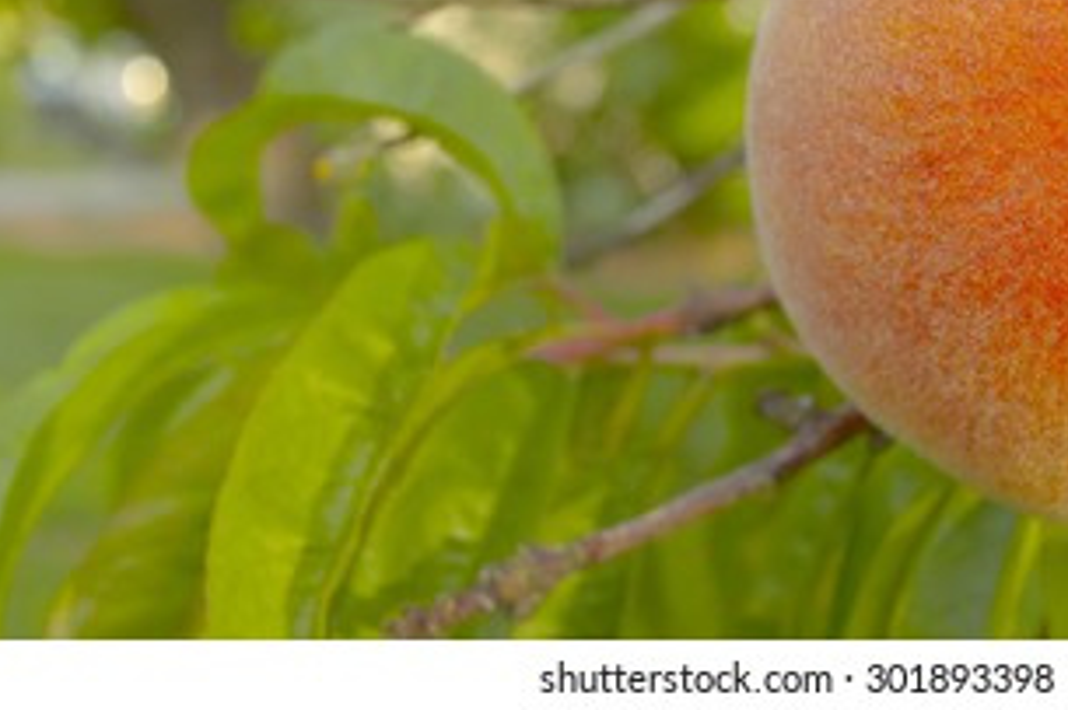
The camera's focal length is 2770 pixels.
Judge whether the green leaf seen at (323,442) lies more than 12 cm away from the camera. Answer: yes
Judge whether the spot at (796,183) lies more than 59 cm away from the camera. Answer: no
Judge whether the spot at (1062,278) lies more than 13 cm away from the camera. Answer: yes
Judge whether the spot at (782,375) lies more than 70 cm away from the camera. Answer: no
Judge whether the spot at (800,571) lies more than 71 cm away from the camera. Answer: no
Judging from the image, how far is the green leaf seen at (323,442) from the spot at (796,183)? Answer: 0.059 m
